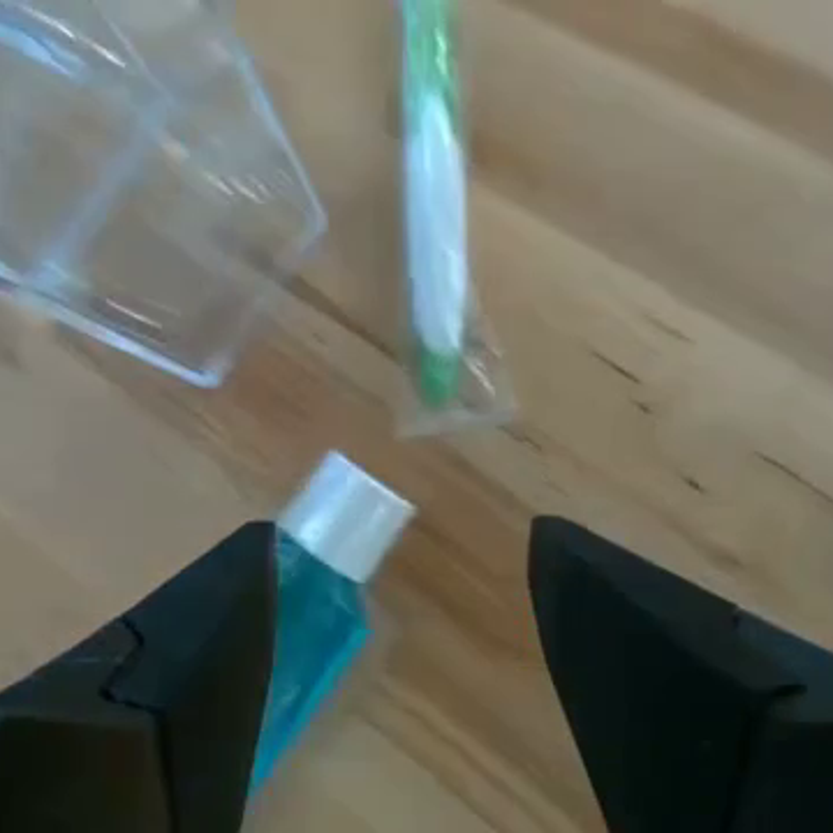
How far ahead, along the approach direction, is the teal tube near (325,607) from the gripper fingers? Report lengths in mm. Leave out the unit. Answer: 40
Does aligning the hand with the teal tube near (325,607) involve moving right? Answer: No
